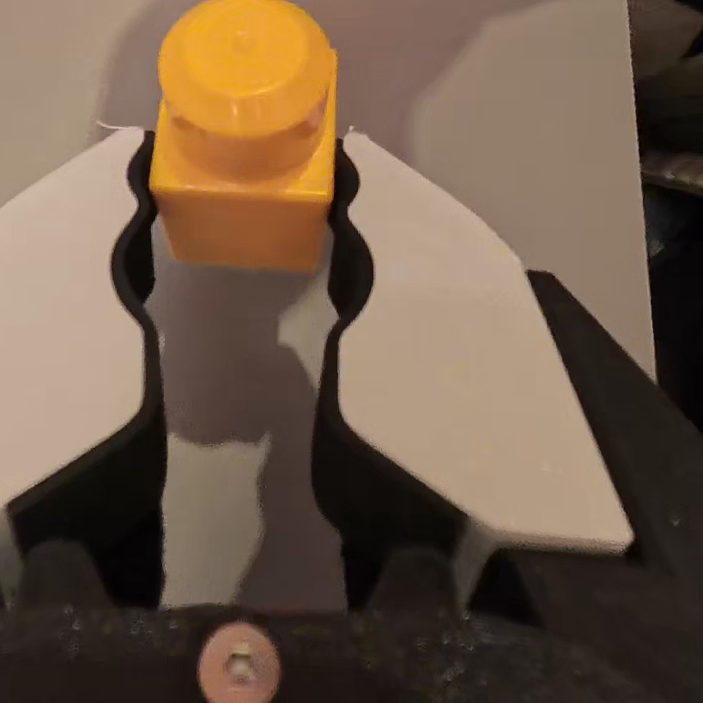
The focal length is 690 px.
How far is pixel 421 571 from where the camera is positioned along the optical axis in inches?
2.60

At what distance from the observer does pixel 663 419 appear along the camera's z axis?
0.083m

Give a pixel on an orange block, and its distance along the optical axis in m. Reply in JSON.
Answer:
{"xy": [243, 167], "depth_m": 0.100}

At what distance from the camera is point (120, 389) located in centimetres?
7.5

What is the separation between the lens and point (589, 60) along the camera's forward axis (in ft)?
0.907

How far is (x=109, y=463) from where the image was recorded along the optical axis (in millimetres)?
69

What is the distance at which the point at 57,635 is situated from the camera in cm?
5.4
